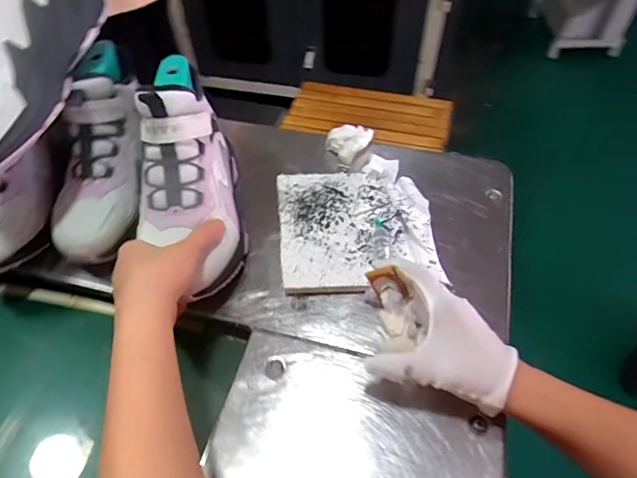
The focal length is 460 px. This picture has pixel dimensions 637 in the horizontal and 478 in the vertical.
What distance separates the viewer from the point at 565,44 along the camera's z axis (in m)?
2.075

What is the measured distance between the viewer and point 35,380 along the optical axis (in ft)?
1.502

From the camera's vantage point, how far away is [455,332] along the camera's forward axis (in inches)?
14.84

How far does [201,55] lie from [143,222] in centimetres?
146.8

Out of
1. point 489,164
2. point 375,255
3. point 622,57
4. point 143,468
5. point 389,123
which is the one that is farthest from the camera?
point 622,57

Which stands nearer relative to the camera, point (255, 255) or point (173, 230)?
point (173, 230)

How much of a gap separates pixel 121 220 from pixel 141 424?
27.8 cm

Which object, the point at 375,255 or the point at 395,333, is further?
the point at 375,255

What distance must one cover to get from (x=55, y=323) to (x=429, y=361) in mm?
404

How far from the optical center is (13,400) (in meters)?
0.446

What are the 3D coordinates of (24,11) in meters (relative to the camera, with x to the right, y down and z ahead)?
(-0.269, -0.207, 0.407)

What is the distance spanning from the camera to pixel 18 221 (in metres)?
0.460

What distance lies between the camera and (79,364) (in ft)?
1.524

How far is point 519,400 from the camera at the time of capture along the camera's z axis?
1.174ft

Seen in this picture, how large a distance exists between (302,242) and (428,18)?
1.321 meters

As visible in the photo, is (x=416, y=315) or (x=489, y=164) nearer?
(x=416, y=315)

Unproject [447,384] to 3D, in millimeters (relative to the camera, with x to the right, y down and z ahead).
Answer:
(97, 111, 351)

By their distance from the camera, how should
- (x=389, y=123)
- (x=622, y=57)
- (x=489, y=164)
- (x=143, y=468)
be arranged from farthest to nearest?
(x=622, y=57) > (x=389, y=123) > (x=489, y=164) > (x=143, y=468)

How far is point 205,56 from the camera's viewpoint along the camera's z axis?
1.719m

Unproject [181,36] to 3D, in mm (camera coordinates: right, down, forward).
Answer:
(-484, -715, 1603)

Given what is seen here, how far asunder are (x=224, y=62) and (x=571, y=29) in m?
1.482

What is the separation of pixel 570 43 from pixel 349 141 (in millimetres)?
1960

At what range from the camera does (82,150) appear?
0.471m
